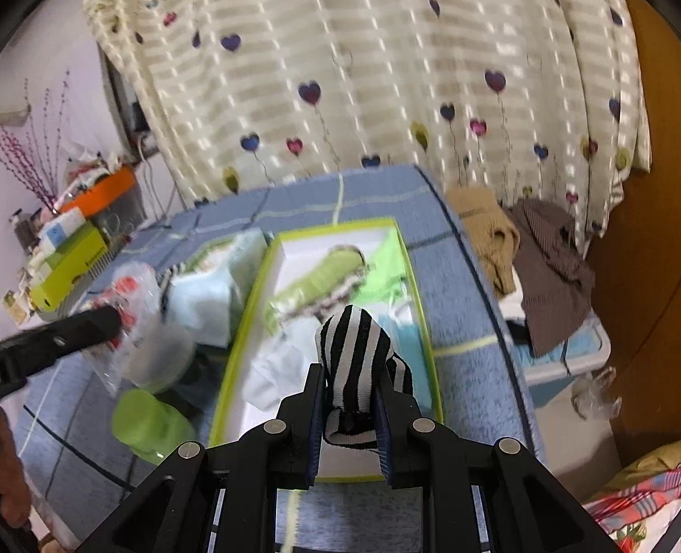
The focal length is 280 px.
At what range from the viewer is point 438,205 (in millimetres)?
393

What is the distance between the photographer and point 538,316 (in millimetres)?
506

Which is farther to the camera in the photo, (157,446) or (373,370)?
(157,446)

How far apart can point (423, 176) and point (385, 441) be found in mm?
513

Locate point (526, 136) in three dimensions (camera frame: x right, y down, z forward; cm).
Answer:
(50.0, -39.3, 57.6)

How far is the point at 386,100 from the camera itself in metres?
0.56

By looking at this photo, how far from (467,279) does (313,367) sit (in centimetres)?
21.1

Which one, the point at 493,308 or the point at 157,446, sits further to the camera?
the point at 493,308

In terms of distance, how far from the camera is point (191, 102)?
540 mm

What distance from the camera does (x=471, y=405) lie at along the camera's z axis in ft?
0.56

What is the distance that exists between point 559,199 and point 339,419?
880 mm

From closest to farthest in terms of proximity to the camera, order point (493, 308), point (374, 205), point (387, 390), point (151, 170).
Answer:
point (387, 390) < point (493, 308) < point (374, 205) < point (151, 170)

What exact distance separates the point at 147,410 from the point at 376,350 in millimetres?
174

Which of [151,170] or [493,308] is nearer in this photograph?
[493,308]

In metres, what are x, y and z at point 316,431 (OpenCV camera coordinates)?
(-0.008, 0.048, 0.078)

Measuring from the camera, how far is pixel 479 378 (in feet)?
0.61

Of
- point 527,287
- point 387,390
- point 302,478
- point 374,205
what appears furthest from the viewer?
point 527,287

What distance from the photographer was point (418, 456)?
0.07 m

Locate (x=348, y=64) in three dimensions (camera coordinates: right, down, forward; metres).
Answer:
(0.015, -0.464, 0.489)

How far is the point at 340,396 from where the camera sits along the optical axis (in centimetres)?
9.9

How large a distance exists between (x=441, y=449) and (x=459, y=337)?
17.2 cm

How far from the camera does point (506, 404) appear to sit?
162 millimetres

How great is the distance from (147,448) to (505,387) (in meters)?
0.27
